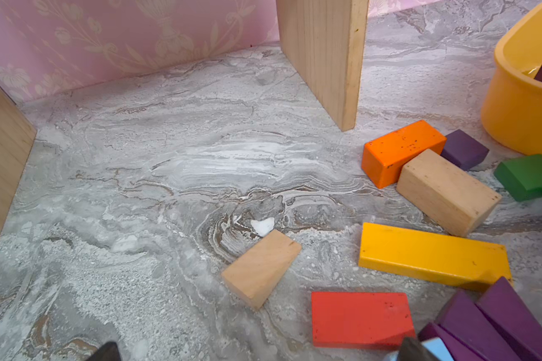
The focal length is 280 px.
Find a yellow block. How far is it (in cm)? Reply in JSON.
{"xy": [459, 262], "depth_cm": 18.6}
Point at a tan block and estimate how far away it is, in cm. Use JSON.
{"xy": [440, 189], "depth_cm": 20.4}
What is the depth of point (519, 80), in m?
0.204
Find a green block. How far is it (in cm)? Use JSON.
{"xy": [529, 177], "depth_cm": 21.4}
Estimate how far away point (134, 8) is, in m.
0.424
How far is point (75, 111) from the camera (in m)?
0.421
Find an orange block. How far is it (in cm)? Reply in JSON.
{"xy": [390, 151], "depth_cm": 23.3}
